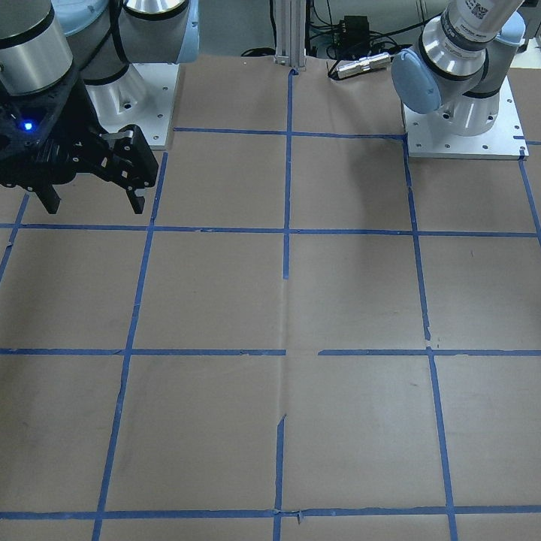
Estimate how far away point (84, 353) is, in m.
0.835
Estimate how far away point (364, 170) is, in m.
1.049
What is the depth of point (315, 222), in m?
0.985
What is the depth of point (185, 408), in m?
0.801
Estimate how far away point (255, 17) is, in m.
2.319
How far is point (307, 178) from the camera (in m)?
1.035
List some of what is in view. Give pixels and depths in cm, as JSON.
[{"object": "aluminium frame post", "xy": [291, 27], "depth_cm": 110.9}]
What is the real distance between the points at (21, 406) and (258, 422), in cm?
36.0
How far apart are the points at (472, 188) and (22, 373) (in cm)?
86.2
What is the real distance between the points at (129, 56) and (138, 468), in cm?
70.7
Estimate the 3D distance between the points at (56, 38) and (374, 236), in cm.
66.0
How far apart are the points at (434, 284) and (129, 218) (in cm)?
57.0
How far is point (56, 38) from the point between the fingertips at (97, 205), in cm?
20.3
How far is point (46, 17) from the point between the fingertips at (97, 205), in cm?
22.0
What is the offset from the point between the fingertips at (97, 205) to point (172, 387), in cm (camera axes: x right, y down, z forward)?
0.7, 25.2, 25.4
